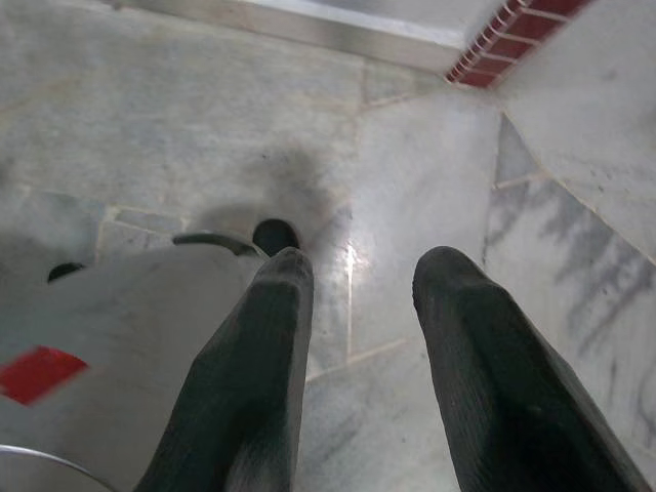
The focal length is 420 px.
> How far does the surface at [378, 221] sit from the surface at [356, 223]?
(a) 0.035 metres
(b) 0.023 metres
(a) 0.035 metres
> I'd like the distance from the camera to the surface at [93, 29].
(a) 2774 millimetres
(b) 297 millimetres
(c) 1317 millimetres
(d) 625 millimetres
(d) 625 millimetres
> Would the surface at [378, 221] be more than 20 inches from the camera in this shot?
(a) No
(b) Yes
(b) Yes
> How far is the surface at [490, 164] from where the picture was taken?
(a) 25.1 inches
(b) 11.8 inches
(a) 25.1 inches
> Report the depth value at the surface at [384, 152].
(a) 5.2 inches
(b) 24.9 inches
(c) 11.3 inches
(b) 24.9 inches
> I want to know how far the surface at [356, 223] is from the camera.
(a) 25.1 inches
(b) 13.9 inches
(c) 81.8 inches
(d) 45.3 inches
(a) 25.1 inches
